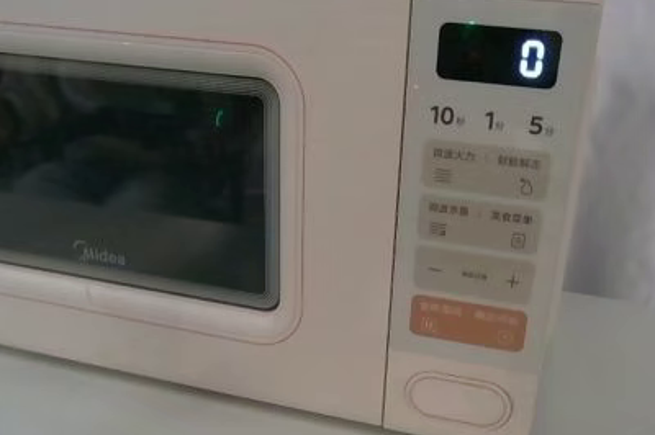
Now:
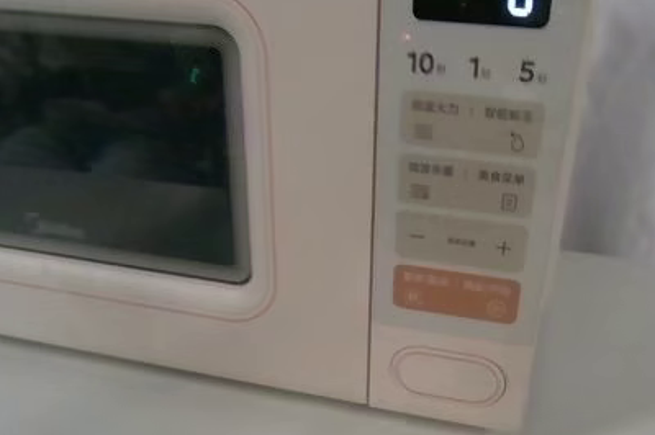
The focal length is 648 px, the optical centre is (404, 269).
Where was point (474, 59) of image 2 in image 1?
[489, 113]
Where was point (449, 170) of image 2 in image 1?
[465, 211]
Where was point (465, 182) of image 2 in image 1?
[479, 221]
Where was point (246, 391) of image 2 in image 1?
[268, 412]
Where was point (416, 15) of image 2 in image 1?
[439, 74]
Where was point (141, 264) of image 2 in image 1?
[177, 290]
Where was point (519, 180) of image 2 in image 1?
[528, 221]
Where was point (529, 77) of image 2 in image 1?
[538, 130]
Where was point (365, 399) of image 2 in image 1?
[381, 421]
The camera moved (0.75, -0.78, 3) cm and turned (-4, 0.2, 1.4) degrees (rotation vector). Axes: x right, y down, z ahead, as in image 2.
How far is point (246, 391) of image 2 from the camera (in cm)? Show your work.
Same point in image 1: (268, 412)
Lens distortion: small
Corrected for the turn = (268, 412) rotated by (4, -0.2, -1.4) degrees = (270, 369)
Disparity in x = 270 - 246 = 24 px
Pixels from centre = 270 - 404 = -134 px
Depth = (focal length * move right - pixels from centre * move ahead) / disparity = (648 * 0.75 - (-134) * 3) / 24 = (486 - (-402)) / 24 = 888 / 24 = 37.0 cm
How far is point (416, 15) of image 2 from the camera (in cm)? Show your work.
Same point in image 1: (439, 74)
Lens distortion: small
Corrected for the turn = (439, 74) rotated by (4, -0.2, -1.4) degrees = (432, 23)
Disparity in x = 432 - 416 = 16 px
Pixels from centre = 432 - 404 = 28 px
Depth = (focal length * move right - pixels from centre * move ahead) / disparity = (648 * 0.75 - 28 * 3) / 16 = (486 - 84) / 16 = 402 / 16 = 25.1 cm
